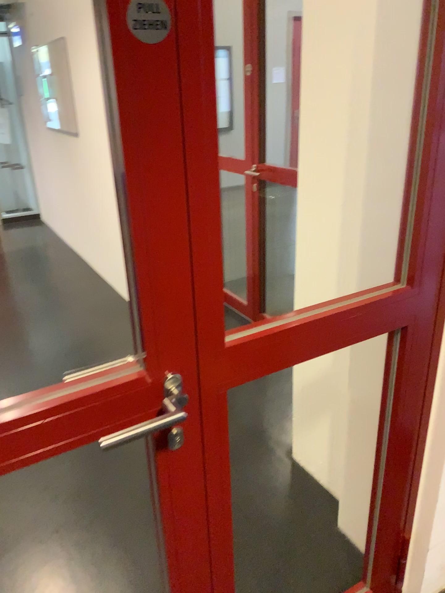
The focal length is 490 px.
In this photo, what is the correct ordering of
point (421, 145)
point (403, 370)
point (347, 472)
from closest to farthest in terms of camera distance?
point (421, 145) → point (403, 370) → point (347, 472)

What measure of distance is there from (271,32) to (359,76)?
161cm

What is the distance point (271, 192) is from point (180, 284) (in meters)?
2.38

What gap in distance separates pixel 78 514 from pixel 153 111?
5.77 ft

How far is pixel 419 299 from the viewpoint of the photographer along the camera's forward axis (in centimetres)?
112

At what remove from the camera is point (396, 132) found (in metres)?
1.24

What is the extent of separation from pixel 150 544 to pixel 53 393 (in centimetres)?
128

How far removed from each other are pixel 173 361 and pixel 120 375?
0.09 meters

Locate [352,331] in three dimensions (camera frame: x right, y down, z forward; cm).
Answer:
(28, 9, 104)

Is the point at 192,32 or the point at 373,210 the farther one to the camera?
the point at 373,210

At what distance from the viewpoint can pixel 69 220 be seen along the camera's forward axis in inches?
184

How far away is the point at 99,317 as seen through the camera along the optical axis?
361cm

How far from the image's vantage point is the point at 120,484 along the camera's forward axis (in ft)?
6.84

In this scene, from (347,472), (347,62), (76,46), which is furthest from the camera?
(76,46)

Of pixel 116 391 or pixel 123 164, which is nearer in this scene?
pixel 123 164

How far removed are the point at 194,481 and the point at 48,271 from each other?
13.1ft

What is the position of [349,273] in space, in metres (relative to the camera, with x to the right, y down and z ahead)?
(0.39, -0.05, 1.48)

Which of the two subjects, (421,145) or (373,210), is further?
(373,210)

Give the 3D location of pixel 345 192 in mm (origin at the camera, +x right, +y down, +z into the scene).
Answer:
(366, -289, 1456)

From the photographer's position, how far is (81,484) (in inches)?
82.4

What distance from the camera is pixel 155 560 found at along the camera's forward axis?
1727mm

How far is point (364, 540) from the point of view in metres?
1.49

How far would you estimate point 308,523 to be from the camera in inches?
72.7
